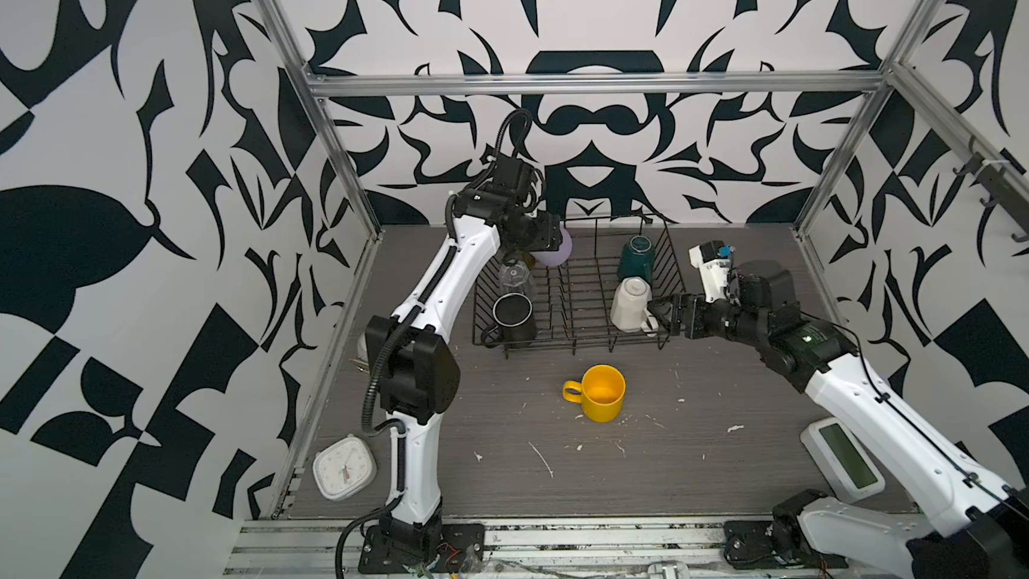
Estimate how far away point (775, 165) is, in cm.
114.0
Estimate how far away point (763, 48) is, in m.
0.922
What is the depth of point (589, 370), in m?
0.864
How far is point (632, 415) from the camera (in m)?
0.907
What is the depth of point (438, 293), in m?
0.554
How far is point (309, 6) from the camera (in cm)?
85.6
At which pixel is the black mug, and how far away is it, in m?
(513, 326), 0.898 m
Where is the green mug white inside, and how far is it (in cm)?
(637, 259), 101.4 cm
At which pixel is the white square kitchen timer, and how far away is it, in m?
(347, 466), 0.812 m
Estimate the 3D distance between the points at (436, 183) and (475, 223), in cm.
62.3
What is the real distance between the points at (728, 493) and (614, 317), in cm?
39.7
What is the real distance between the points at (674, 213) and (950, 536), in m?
0.931
